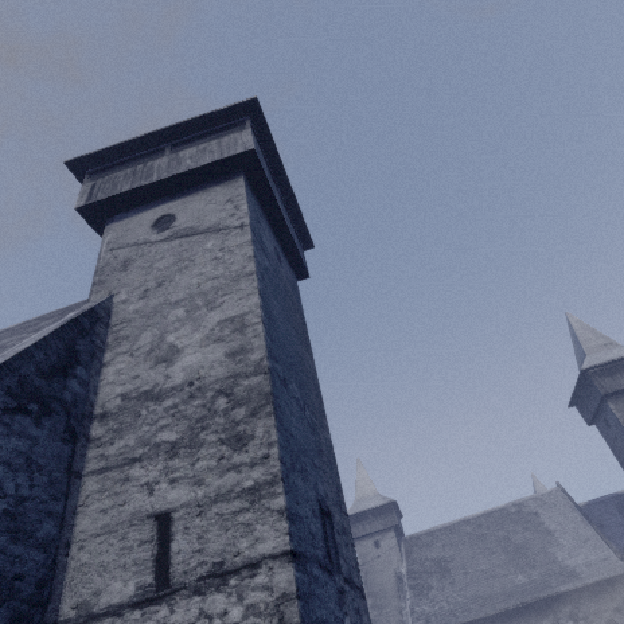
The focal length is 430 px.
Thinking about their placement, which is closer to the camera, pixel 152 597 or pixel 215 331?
pixel 152 597

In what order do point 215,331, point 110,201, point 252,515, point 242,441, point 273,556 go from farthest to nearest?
1. point 110,201
2. point 215,331
3. point 242,441
4. point 252,515
5. point 273,556

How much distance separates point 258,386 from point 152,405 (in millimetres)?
1515

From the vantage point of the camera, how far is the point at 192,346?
6.38 meters

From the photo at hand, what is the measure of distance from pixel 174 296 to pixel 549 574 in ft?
95.0

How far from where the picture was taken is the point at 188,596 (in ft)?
14.2

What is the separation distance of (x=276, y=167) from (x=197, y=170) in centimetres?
242

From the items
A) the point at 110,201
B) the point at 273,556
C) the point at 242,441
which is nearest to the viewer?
the point at 273,556

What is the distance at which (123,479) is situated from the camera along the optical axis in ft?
17.7

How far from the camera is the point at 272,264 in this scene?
8643mm

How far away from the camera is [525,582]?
2485cm

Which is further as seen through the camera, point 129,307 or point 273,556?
point 129,307

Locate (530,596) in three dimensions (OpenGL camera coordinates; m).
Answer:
(12.70, -16.49, -23.86)

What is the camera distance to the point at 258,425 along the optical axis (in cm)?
523

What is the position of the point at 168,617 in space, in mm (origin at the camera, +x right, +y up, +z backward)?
(-1362, -2942, -4258)

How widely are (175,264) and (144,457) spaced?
11.4ft

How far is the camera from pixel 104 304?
24.1 ft

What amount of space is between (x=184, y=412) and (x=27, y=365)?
187cm

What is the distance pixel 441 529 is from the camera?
31.2 metres

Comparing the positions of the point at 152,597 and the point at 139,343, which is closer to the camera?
the point at 152,597

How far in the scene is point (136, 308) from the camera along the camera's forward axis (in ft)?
24.0

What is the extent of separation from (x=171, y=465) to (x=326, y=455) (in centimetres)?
293

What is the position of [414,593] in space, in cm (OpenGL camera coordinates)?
(669, -1817, -2720)
